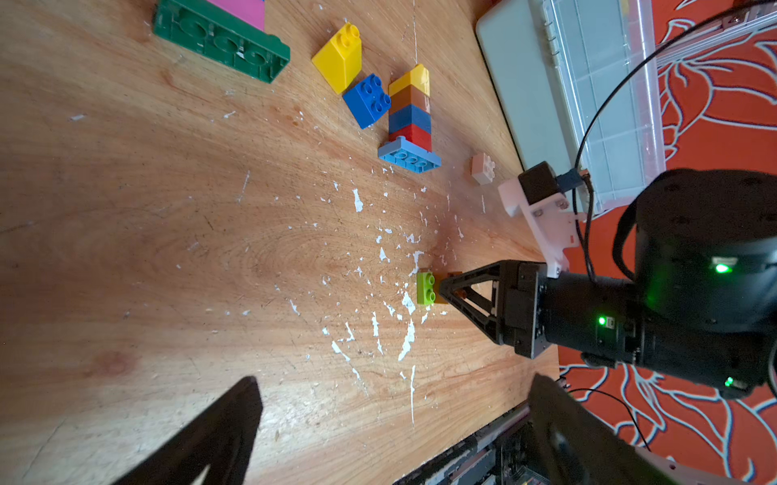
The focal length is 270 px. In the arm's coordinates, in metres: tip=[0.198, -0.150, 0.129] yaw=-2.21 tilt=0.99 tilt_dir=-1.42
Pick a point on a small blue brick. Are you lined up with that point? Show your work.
Small blue brick: at (368, 102)
Where the gripper would land if lowered vertically: (260, 341)
Offset right in the image ≈ 0.070 m
Offset up in the image ≈ 0.181 m
Image right, in the arm's axes = (cos(yaw), sin(yaw)) = (cos(-2.21), sin(-2.21)) = (-0.597, -0.803)
Image up, in the arm's axes = (-sin(yaw), cos(yaw)) = (0.803, -0.597)
Move = offset right × image right + offset up × image up = 0.070 × (-0.597, -0.803) + 0.181 × (0.803, -0.597) = (0.104, -0.164) m
Goal = tip + move = (0.198, -0.150) + (0.104, -0.164) = (0.302, -0.314) m
Distance to move = √(0.104² + (-0.164)²) = 0.194 m
Lined up (within 0.02 m)? 0.194 ≥ 0.02, so no
